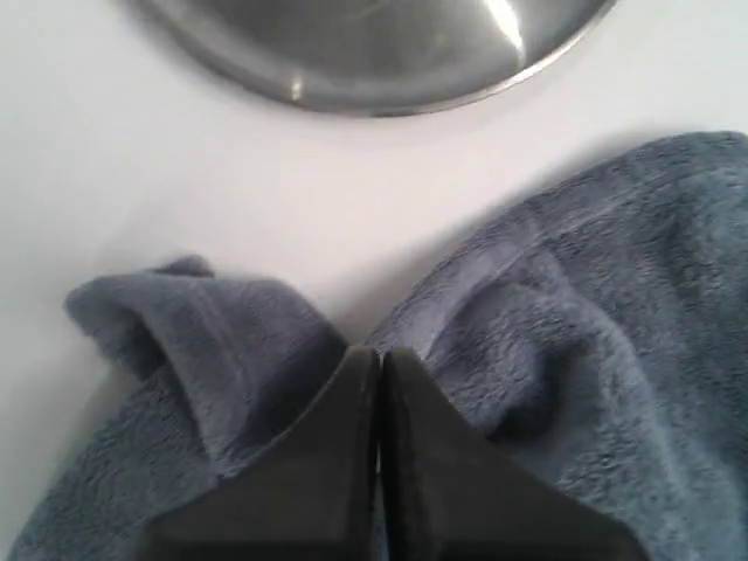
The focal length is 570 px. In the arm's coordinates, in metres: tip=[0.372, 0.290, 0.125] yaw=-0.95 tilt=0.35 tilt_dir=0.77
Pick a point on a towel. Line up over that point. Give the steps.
Towel: pixel (586, 316)
Going straight down, the gripper lands at: (387, 331)
Error right in the picture ~ 0.072 m
Error up in the picture ~ 0.013 m
Picture right, in the arm's axes = (cos(yaw), sin(yaw)) = (cos(-0.95), sin(-0.95)) = (0.582, -0.813)
Picture up, in the arm's axes = (-sin(yaw), cos(yaw)) = (0.813, 0.582)
Move = error right * picture right + error up * picture up = 0.072 * (0.582, -0.813) + 0.013 * (0.813, 0.582) = (0.052, -0.051) m
New position = tip + move = (0.372, 0.290) + (0.052, -0.051) = (0.424, 0.239) m
Length of the move = sqrt(0.052**2 + (-0.051)**2) = 0.073 m
Lined up before the move (within 0.02 m)? 0.073 >= 0.02, so no
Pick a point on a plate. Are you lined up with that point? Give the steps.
Plate: pixel (374, 46)
Going straight down, the gripper lands at: (387, 331)
Error right in the picture ~ -0.008 m
Error up in the picture ~ 0.128 m
Picture right, in the arm's axes = (cos(yaw), sin(yaw)) = (cos(-0.95), sin(-0.95)) = (0.582, -0.813)
Picture up, in the arm's axes = (-sin(yaw), cos(yaw)) = (0.813, 0.582)
Move = error right * picture right + error up * picture up = -0.008 * (0.582, -0.813) + 0.128 * (0.813, 0.582) = (0.099, 0.081) m
New position = tip + move = (0.372, 0.290) + (0.099, 0.081) = (0.471, 0.371) m
Length of the move = sqrt(0.099**2 + 0.081**2) = 0.128 m
Lined up (within 0.02 m)? 0.128 >= 0.02, so no
